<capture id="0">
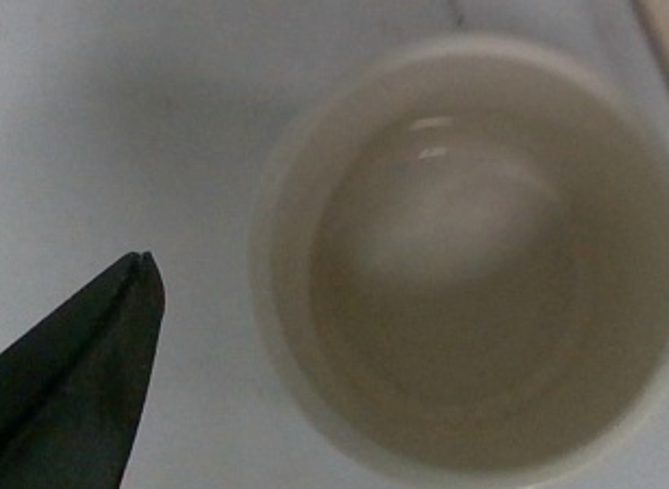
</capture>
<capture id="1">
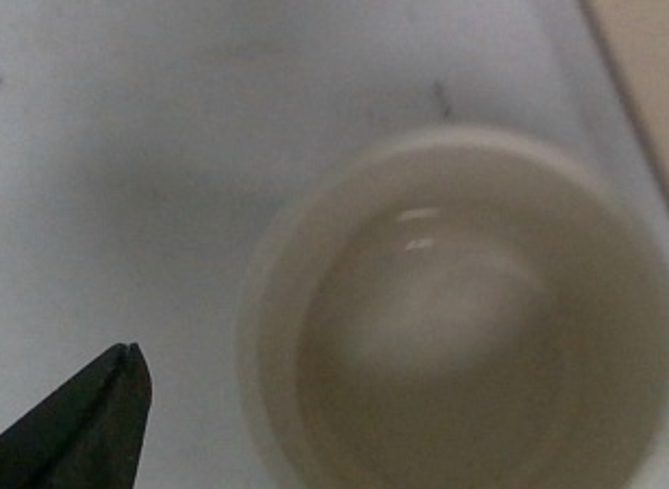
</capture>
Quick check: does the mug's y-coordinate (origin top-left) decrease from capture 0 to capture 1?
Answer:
No.
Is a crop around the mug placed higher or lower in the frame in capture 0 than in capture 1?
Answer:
Higher.
